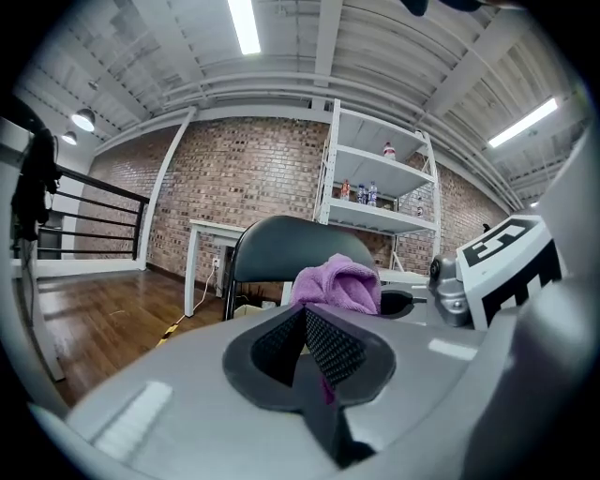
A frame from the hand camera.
Prompt: Need to know if point (199, 314) is further from the camera than point (318, 208).
(1) No (2) Yes
Response: (1) No

Prompt: I want to know how far point (429, 206) is from the camera.
(1) 157 cm (2) 72 cm (3) 341 cm (4) 742 cm
Response: (1) 157 cm

Prompt: If you measured straight from point (429, 206) to point (183, 192) with a ruler, what would you get?
(1) 335 cm (2) 224 cm (3) 150 cm
Response: (1) 335 cm

Prompt: Distance of point (270, 245) from the lens?
(1) 49 cm (2) 33 cm
Response: (2) 33 cm

Prompt: Point (183, 192) nearer to the lens than point (231, 282)?
(1) Yes (2) No
Response: (2) No

Prompt: From the camera, how far is point (206, 194)?
(1) 61 cm (2) 149 cm (3) 39 cm (4) 96 cm
Response: (2) 149 cm

